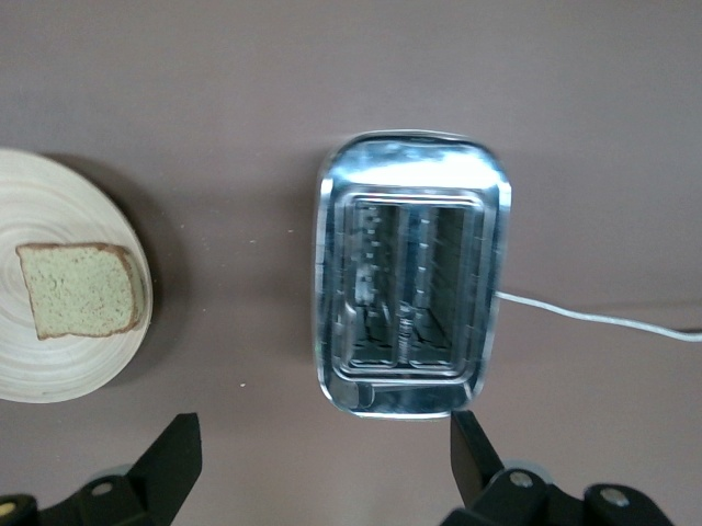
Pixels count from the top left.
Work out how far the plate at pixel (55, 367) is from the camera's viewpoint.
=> Approximately 0.526 meters.
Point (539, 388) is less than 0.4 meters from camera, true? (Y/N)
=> N
